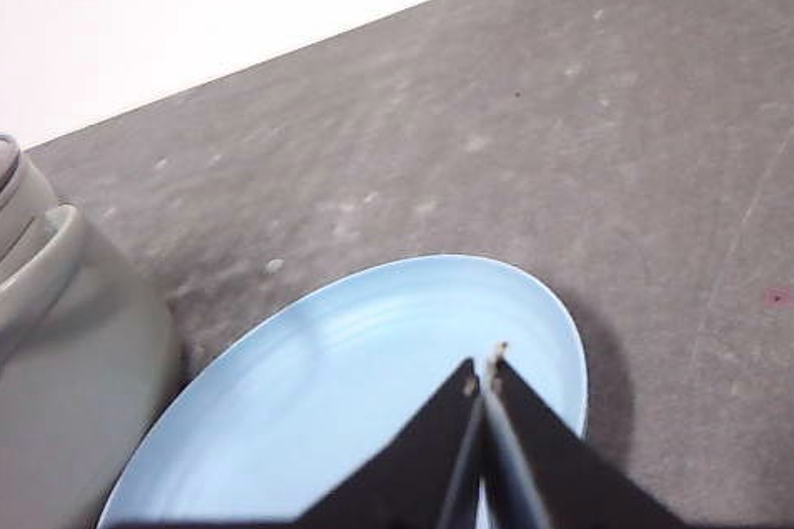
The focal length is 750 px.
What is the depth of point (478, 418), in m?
0.11
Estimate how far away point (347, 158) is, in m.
0.54
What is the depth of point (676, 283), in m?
0.31
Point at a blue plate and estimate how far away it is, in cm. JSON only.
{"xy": [317, 388], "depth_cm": 34.2}
